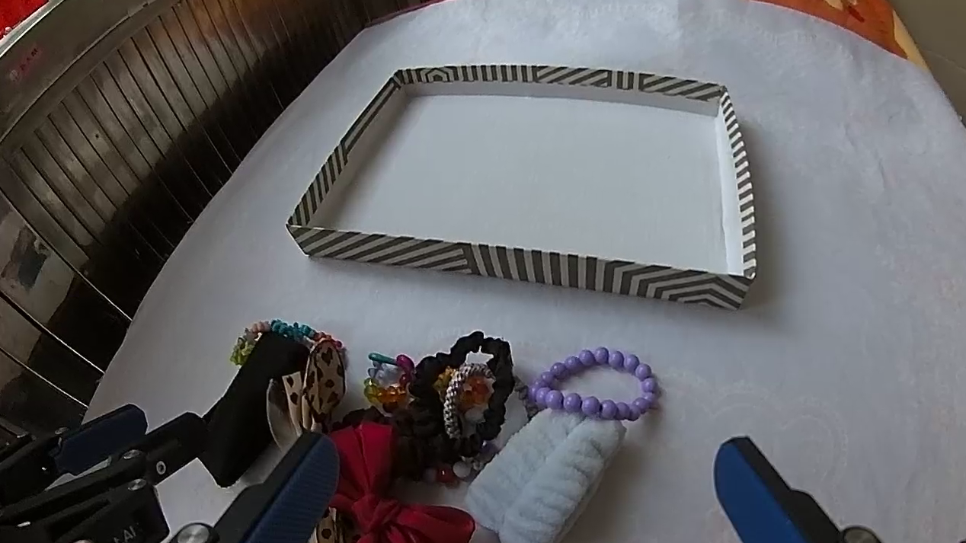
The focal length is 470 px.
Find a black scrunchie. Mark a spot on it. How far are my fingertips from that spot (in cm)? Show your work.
Where the fingertips would meet: at (526, 434), depth ≈ 12.9 cm
Black scrunchie: at (421, 443), depth ≈ 23.8 cm
Forward = object depth - fingertip depth = 23.8 - 12.9 = 10.9 cm
Right of the fingertips ≈ -5.5 cm
Down from the fingertips ≈ 3.7 cm
Straight-line distance = √(forward² + right² + down²) = √(10.9² + (-5.5)² + 3.7²) = 12.8 cm
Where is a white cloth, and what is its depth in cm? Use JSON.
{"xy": [887, 354], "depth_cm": 25.1}
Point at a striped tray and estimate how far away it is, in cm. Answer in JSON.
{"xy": [658, 282], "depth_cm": 27.6}
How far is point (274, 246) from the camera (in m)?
0.358
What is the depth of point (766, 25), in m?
0.397
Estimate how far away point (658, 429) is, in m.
0.248
